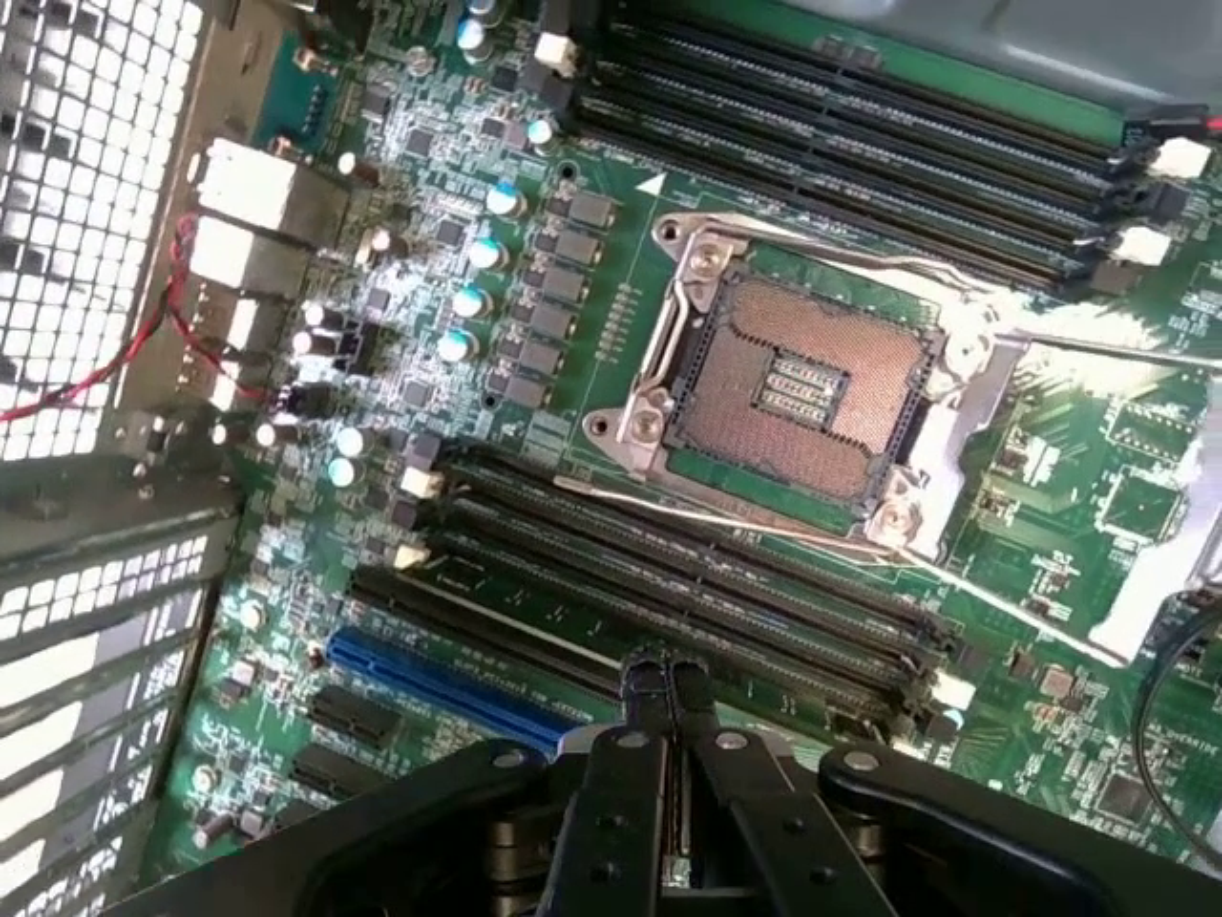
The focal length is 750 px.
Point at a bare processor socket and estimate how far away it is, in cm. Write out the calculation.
Pixel: (800, 381)
Edges: (688, 348), (908, 425)
Size in pixels = √((908 - 688)² + (425 - 348)²) = 233 px
True size ≈ 6.1 cm
Depth = focal length × true size / size in pixels = 750 × 6.1 / 233 = 19.6 cm
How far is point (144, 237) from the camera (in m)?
0.18
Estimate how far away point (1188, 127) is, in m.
0.17
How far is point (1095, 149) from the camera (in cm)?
18.3
